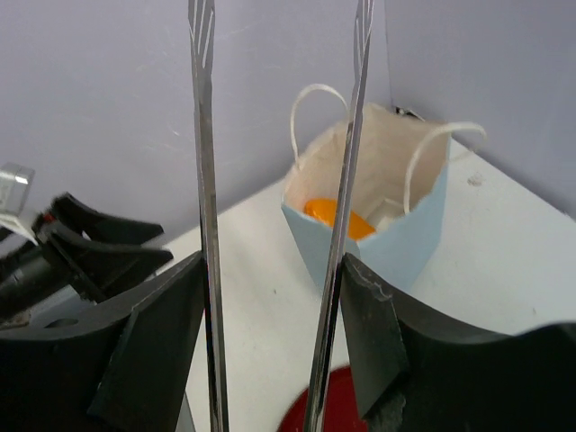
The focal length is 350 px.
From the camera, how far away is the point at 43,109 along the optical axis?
0.560 metres

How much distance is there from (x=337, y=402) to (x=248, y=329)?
0.635 ft

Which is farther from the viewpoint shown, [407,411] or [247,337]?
[247,337]

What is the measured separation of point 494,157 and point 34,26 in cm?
80.2

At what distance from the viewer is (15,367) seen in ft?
0.158

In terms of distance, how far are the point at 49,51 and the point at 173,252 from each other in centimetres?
42.8

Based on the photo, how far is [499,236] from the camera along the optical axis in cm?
59.7

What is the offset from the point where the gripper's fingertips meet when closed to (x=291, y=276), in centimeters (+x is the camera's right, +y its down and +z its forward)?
(1.1, 8.7, 51.2)

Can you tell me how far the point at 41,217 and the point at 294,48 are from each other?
0.534 m

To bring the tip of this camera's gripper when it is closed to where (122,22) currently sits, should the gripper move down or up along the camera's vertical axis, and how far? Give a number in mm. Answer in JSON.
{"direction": "up", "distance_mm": 321}

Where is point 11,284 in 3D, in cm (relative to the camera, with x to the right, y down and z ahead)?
(-26.9, 6.2, 33.8)

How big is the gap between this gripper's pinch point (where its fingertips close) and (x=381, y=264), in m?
0.293

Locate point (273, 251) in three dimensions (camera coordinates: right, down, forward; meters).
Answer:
(-0.031, 0.061, 0.709)

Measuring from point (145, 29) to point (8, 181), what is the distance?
14.18 inches

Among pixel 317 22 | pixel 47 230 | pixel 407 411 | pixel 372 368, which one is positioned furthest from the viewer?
pixel 317 22

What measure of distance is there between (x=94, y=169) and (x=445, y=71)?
2.279ft

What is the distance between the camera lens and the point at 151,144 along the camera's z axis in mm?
673

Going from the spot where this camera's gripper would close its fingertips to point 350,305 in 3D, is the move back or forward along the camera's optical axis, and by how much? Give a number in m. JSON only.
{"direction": "back", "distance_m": 0.026}

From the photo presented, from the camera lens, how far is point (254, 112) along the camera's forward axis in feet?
2.385

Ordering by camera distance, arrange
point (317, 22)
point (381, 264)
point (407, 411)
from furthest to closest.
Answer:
point (317, 22)
point (381, 264)
point (407, 411)

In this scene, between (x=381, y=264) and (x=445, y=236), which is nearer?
(x=381, y=264)

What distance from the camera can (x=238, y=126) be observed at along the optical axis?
0.730 metres

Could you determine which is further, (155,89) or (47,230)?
(155,89)

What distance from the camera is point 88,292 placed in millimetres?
347

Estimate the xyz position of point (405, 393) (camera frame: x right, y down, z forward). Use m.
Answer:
(0.023, 0.034, 0.068)

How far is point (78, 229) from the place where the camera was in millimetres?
414

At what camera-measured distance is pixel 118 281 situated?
364 millimetres
